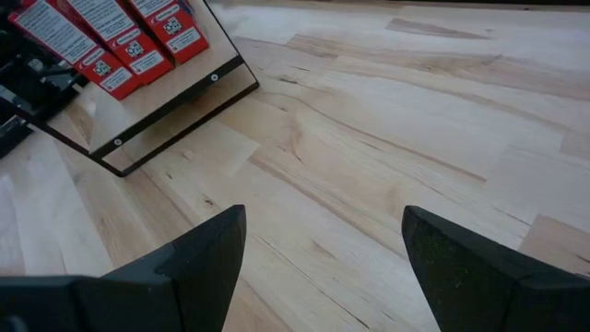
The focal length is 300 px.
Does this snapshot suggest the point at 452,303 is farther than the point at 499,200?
No

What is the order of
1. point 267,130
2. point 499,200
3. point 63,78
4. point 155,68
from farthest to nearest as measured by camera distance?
point 63,78 > point 155,68 > point 267,130 > point 499,200

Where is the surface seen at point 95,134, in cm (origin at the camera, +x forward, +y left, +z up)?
(35.5, 24.4, 4.0)

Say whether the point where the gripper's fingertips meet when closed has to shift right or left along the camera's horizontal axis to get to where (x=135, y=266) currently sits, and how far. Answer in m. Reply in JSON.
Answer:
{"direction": "left", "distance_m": 0.045}

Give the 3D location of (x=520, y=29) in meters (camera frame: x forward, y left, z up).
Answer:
(0.256, -0.189, 0.119)

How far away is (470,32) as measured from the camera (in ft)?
0.904

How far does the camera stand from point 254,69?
391 millimetres

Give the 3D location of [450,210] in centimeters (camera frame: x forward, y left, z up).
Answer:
(19.5, -9.8, -2.8)

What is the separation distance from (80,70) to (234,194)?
9.34 inches

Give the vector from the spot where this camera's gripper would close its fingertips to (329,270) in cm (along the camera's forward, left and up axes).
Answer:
(9.5, -1.0, -5.1)

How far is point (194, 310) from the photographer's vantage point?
6.7 cm

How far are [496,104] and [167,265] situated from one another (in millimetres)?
248

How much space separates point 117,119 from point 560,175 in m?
0.418

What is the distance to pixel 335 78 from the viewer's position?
0.316 m

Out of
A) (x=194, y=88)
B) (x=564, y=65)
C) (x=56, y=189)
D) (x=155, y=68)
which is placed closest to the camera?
(x=564, y=65)

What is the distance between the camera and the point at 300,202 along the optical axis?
0.245 meters

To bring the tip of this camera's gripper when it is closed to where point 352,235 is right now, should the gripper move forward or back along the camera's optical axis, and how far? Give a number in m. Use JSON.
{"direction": "forward", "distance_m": 0.102}

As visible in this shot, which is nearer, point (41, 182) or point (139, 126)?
point (139, 126)

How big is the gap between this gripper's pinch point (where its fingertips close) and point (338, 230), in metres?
0.113

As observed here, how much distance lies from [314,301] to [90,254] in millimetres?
258

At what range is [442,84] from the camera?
256 mm

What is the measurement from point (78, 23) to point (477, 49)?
0.396 metres

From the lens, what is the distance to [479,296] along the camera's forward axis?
2.64 inches

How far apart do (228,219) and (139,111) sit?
1.025ft

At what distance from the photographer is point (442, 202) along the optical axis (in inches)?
7.86

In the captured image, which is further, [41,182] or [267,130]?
[41,182]

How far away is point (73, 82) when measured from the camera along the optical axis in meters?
0.618
